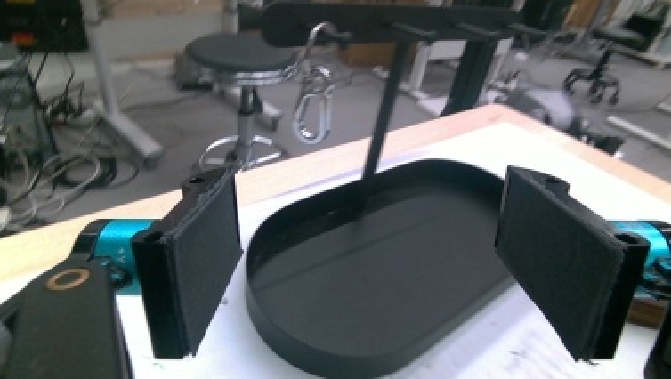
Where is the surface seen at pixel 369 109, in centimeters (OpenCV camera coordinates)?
(18.4, -43.7, 210.9)

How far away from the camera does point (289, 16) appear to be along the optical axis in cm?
21.1

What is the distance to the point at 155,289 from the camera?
73mm

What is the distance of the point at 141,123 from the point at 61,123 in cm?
29.7

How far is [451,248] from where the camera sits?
0.361 meters

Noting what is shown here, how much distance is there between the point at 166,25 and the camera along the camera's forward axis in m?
1.545

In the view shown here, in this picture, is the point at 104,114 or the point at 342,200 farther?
the point at 104,114

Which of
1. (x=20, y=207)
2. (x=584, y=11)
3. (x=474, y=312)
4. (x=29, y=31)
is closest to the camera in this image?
(x=474, y=312)

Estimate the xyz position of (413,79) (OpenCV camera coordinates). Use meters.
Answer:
(0.461, -0.650, 2.272)

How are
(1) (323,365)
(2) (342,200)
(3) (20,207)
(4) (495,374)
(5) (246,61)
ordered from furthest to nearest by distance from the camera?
1. (3) (20,207)
2. (5) (246,61)
3. (2) (342,200)
4. (4) (495,374)
5. (1) (323,365)

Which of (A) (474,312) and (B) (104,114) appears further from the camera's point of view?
(B) (104,114)

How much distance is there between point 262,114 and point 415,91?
1.000 meters

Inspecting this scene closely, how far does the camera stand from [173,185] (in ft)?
4.476

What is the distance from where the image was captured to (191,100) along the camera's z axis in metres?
1.903

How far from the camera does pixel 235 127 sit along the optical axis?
1745 millimetres

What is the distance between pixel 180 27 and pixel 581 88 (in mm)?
2741

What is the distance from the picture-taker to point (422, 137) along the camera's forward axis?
22.01 inches

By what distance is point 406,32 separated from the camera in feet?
0.808

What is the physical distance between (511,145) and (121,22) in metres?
1.501

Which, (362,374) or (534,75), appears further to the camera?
(534,75)

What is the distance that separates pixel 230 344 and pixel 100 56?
5.053 feet

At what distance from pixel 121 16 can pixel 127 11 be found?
0.029 m

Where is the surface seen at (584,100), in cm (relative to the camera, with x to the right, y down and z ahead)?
(172.3, -61.6, 265.4)
